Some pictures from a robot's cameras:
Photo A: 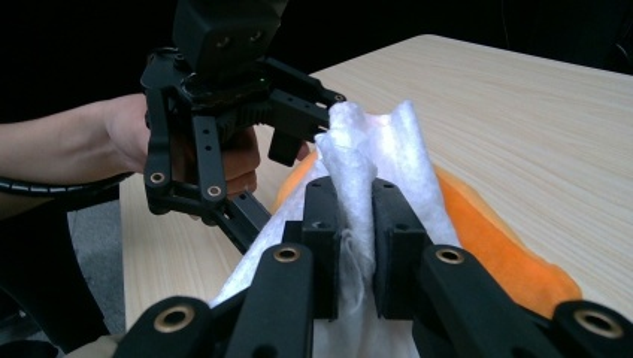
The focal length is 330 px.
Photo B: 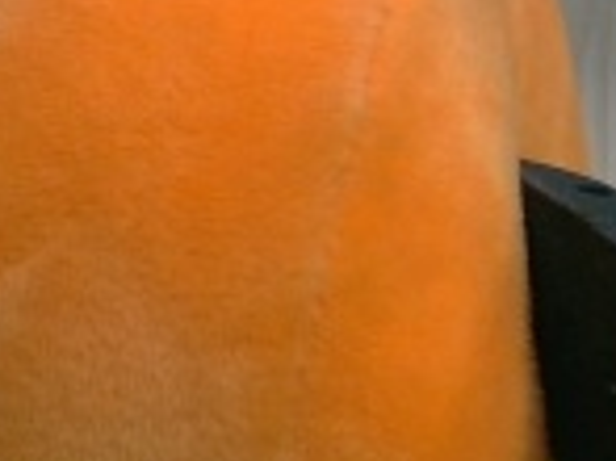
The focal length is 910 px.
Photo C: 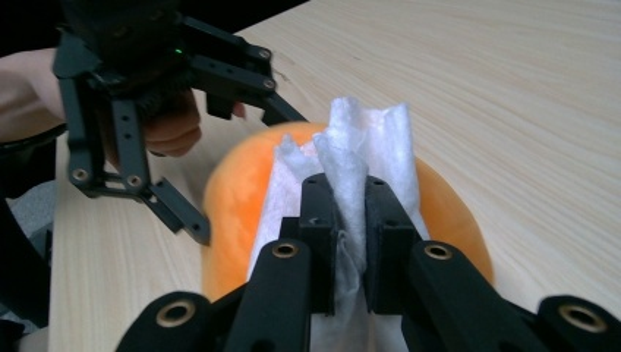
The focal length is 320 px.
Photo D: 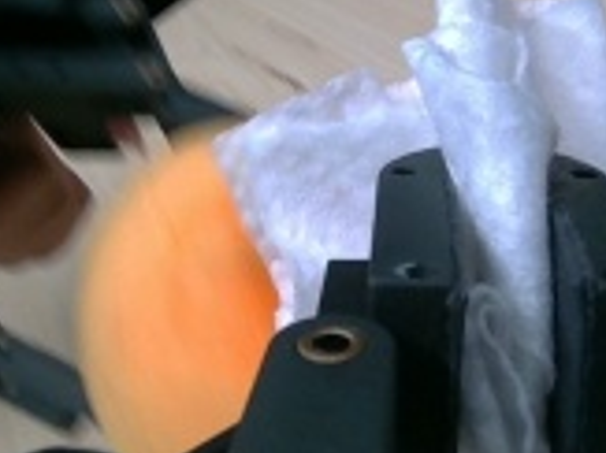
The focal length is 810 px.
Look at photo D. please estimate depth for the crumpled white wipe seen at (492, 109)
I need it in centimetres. 9.4 centimeters.
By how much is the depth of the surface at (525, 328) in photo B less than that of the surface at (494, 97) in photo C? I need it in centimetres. 18.4 centimeters.
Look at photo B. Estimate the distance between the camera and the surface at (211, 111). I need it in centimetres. 7.3 centimeters.
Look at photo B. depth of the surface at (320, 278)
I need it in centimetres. 7.3 centimeters.
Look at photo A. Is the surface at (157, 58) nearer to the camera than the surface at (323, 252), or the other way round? The surface at (323, 252).
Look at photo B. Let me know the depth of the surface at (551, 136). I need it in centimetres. 10.4 centimeters.
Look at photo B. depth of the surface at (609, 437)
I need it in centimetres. 8.5 centimeters.
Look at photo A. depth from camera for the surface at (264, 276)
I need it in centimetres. 6.1 centimeters.
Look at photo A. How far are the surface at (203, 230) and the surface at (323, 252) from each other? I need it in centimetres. 26.0 centimeters.
